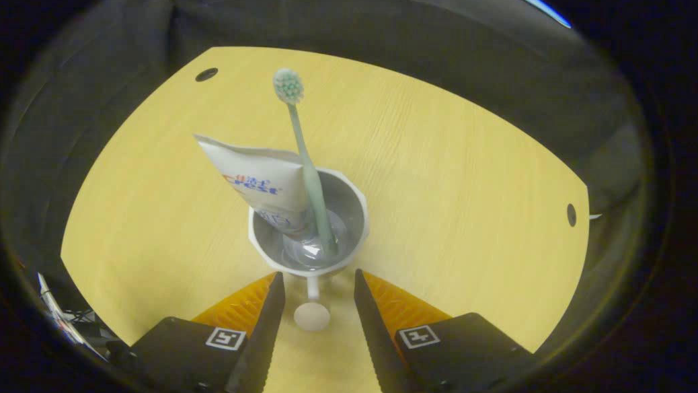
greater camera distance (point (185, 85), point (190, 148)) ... Point (185, 85)
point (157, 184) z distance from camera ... 0.228 metres
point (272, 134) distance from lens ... 0.274 metres
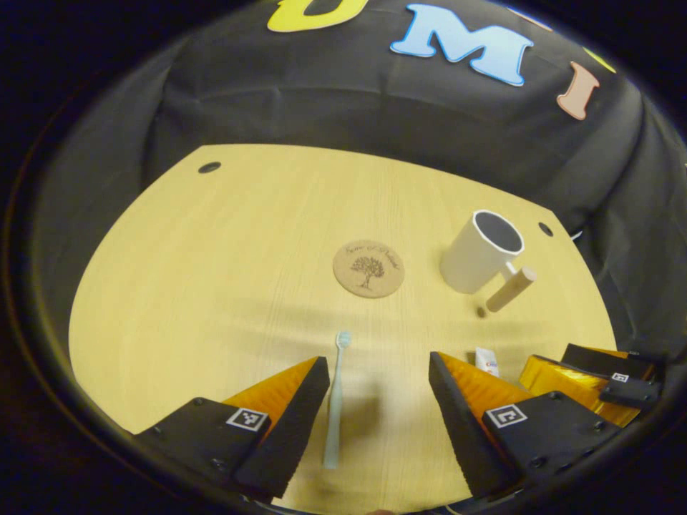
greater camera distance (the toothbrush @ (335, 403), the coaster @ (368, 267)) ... The coaster
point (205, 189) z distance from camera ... 0.395 metres
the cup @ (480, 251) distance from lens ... 0.250 metres
